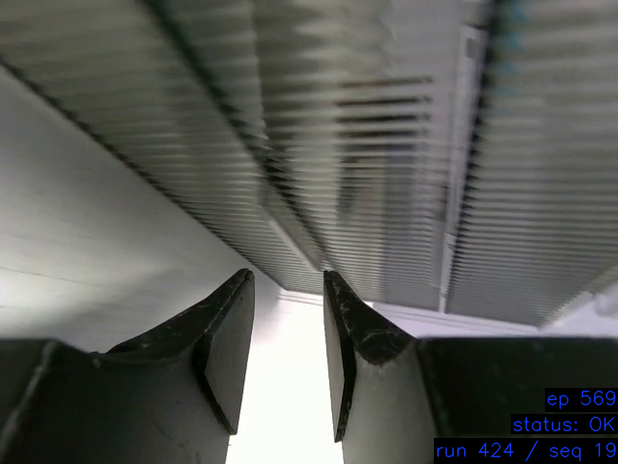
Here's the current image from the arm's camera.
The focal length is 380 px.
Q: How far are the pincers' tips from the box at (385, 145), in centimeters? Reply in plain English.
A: The distance from the fingertips to the box at (385, 145) is 7.7 centimetres.
